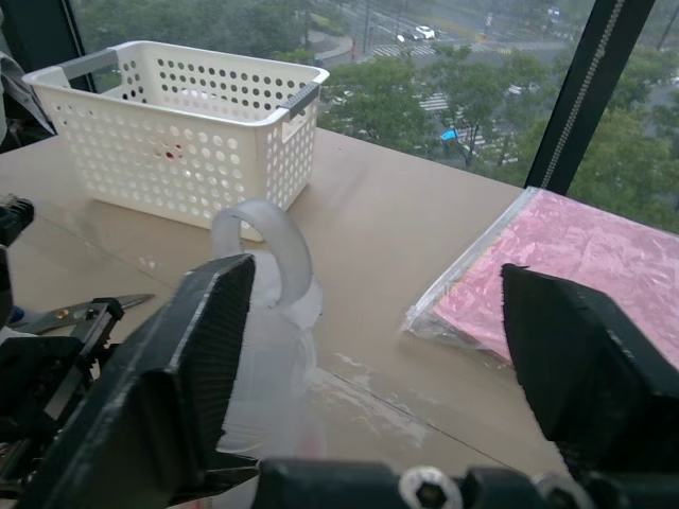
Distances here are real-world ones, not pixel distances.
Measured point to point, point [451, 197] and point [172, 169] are 0.30 metres apart.
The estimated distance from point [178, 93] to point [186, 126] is 0.19 metres.
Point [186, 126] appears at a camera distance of 0.35 metres.
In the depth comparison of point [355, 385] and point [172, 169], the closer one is point [355, 385].
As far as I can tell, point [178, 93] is 0.51 metres from the camera.
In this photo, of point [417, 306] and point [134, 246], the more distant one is point [134, 246].
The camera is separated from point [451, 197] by 0.49 metres.
